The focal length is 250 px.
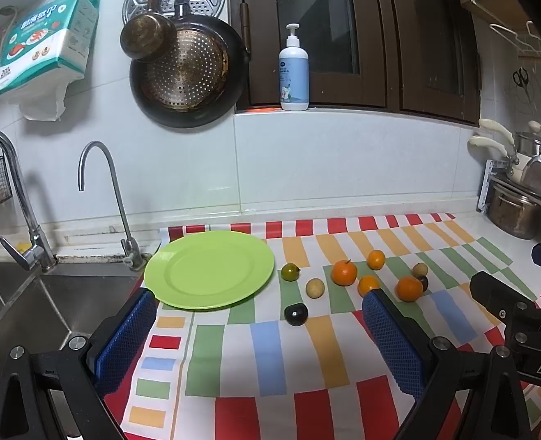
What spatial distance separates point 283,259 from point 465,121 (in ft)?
2.299

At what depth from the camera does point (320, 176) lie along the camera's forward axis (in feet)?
1.710

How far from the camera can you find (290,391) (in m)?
0.217

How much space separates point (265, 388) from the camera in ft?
0.723

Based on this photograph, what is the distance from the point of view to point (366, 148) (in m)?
0.505

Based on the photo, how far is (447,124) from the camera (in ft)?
1.635

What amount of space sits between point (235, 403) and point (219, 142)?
1.415 feet

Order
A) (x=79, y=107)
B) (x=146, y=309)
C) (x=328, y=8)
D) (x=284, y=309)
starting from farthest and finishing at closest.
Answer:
(x=328, y=8) > (x=79, y=107) > (x=284, y=309) > (x=146, y=309)

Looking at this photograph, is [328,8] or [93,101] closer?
[93,101]

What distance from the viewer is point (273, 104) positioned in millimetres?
510

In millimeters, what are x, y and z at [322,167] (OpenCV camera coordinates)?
(109, -109, 513)

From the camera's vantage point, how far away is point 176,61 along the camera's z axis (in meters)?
0.351

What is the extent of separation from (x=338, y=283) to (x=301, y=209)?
211 millimetres

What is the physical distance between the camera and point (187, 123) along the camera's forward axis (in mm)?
428

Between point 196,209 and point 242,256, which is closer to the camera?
point 242,256

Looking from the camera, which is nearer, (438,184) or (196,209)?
(196,209)

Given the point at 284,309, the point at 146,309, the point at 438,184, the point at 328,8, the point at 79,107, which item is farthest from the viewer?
the point at 438,184

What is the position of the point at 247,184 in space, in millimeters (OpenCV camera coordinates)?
(-48, -73, 512)

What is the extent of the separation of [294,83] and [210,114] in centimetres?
17.5

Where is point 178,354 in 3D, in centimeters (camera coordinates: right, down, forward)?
(-10.9, 16.2, 25.7)

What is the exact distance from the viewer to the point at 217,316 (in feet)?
1.049

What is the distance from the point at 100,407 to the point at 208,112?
0.453m

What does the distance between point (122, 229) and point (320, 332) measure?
467 millimetres
